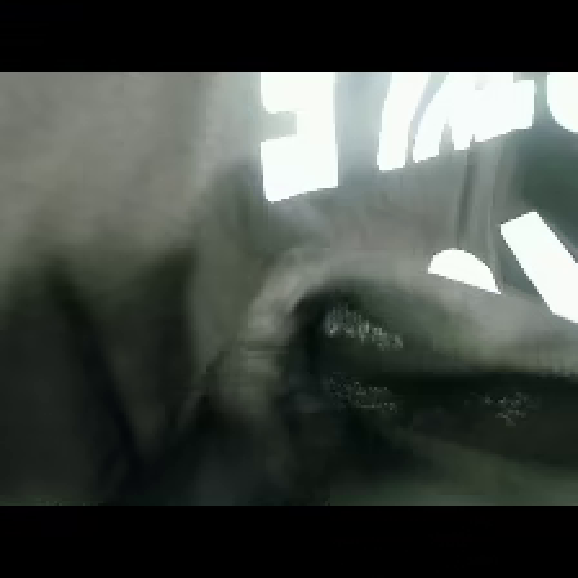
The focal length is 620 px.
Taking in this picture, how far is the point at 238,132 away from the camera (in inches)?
7.62

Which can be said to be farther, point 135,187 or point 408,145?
point 408,145

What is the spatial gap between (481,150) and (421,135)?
1.51 inches

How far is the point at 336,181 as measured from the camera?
0.742ft

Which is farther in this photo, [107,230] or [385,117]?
[385,117]

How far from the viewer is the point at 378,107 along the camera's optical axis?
234mm

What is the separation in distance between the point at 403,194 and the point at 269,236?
71mm

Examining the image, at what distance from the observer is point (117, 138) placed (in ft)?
0.548

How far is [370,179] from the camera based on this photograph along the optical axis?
0.237 meters

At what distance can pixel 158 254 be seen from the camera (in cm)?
18.2

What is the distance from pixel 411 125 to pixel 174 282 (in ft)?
0.400

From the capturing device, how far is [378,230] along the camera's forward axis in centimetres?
24.4

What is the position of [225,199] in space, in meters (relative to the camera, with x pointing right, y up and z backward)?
(-0.014, 0.031, -0.195)

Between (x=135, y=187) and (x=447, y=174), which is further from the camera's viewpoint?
(x=447, y=174)

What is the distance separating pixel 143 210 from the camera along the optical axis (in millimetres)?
176

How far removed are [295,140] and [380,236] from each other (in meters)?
0.057

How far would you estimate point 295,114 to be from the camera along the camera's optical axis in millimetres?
208

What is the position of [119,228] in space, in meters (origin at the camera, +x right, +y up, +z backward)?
(-0.042, 0.020, -0.172)

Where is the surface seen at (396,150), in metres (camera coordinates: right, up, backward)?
(0.049, 0.058, -0.243)

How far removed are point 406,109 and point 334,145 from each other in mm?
41
